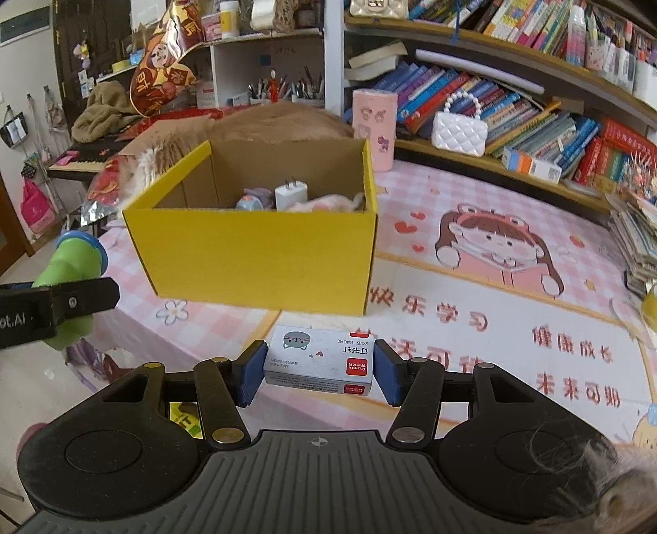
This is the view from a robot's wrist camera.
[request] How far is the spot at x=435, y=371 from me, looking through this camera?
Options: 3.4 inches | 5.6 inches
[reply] 3.4 inches
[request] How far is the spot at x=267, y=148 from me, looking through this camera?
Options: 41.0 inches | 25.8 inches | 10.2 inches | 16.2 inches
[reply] 16.2 inches
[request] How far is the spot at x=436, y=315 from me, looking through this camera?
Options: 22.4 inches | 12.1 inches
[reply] 12.1 inches
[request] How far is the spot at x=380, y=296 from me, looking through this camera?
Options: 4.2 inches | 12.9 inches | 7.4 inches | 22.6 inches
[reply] 12.9 inches
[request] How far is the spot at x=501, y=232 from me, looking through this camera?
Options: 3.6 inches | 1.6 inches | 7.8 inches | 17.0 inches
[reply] 17.0 inches
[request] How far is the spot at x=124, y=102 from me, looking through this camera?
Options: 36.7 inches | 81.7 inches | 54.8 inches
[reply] 36.7 inches
